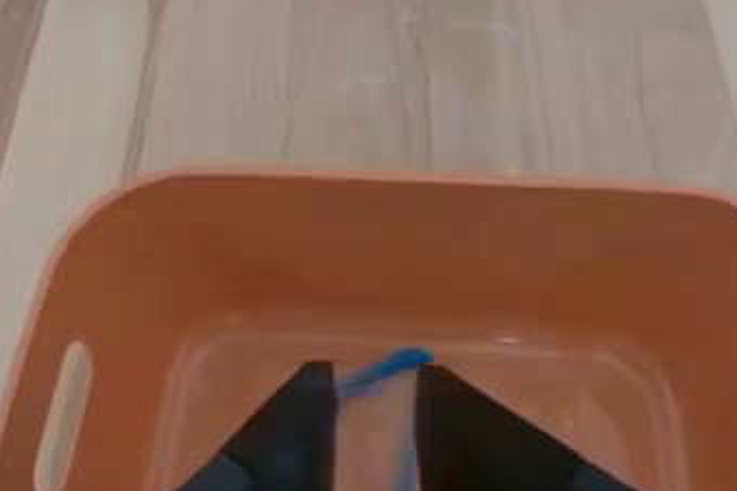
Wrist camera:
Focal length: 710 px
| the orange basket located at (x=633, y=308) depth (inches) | 6.7 |
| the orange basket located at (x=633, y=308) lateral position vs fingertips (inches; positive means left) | -2.6 |
